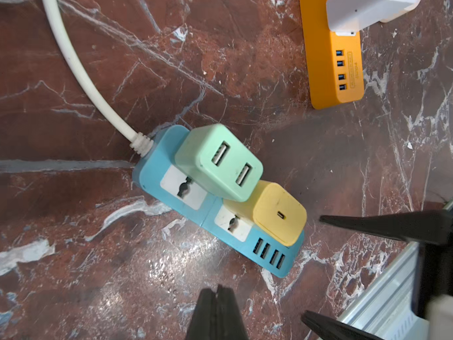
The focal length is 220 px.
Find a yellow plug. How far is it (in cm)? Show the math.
Pixel: (272, 210)
Opposite edges: (257, 225), (281, 186)
Span in the image = √((281 − 257)² + (225 − 186)²) = 46 px
True span ≈ 2.7 cm
Depth = focal length × true span ÷ span in the image = 220 × 2.7 ÷ 46 = 12.9 cm
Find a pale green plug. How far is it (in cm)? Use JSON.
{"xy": [213, 157], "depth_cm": 11.3}
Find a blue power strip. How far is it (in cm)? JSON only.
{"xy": [157, 175], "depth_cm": 14.6}
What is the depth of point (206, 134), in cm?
11.5
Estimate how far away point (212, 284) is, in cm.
20.3
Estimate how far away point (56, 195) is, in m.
0.146
